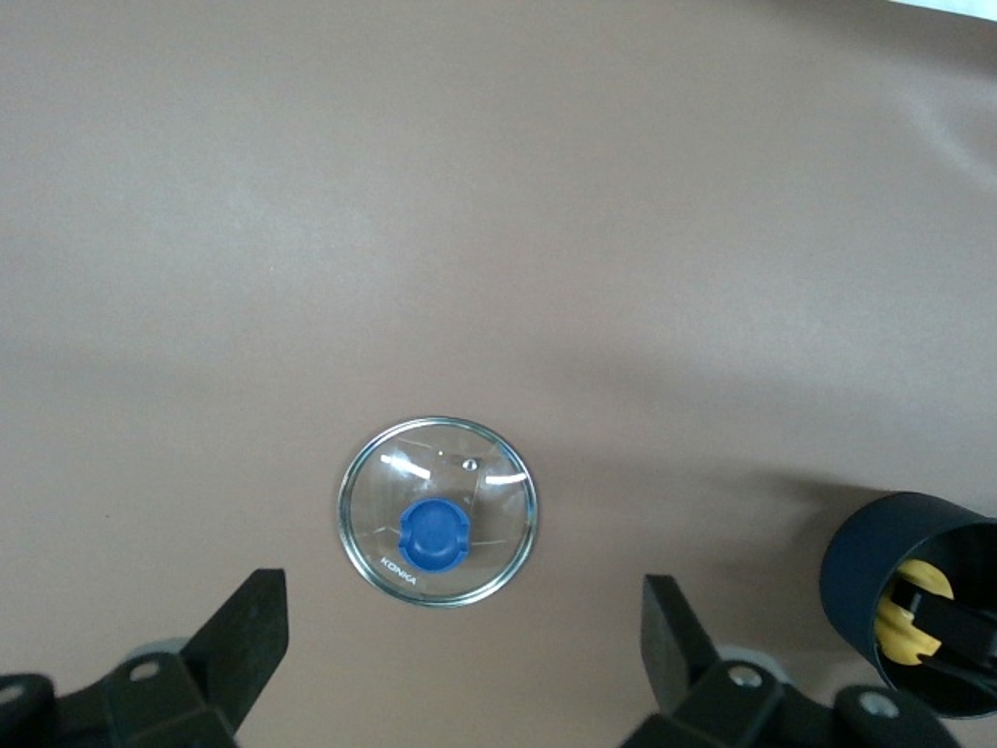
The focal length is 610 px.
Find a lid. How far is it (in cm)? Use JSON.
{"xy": [436, 511], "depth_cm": 47.9}
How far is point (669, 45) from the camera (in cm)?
49.0
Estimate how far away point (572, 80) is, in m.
0.49
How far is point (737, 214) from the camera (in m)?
0.51
